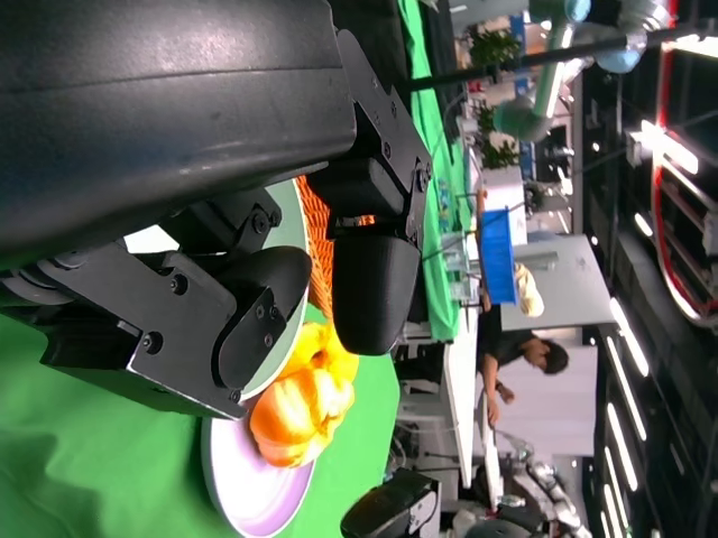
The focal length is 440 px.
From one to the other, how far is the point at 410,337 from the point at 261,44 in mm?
1158

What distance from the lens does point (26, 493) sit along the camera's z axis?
0.240 meters

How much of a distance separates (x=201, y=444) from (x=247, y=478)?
0.078 metres

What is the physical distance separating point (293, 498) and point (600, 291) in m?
1.340

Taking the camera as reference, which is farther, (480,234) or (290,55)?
(480,234)

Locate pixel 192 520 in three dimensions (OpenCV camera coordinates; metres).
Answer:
(-0.137, 0.197, 0.342)

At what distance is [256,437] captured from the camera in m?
0.390

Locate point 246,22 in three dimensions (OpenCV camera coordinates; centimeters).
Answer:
(-2.0, -4.1, 7.3)

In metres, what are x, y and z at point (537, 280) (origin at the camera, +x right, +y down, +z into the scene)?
(0.611, 0.038, 1.575)

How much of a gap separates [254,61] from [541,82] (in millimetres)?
1573

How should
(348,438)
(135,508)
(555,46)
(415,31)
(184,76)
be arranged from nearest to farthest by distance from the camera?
1. (184,76)
2. (135,508)
3. (348,438)
4. (415,31)
5. (555,46)

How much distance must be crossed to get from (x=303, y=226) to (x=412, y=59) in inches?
25.90

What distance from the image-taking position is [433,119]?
1.047 metres

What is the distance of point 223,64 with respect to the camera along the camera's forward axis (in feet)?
0.226

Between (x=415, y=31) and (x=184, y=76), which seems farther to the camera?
(x=415, y=31)

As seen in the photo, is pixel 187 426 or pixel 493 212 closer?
pixel 187 426

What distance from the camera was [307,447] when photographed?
0.400 m

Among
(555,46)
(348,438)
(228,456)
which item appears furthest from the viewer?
(555,46)

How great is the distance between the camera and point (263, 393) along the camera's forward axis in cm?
38.3

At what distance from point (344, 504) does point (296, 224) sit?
441 millimetres

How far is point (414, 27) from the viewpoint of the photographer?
0.918m

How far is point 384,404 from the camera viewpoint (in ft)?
2.687

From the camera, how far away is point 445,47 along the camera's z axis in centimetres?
119.1
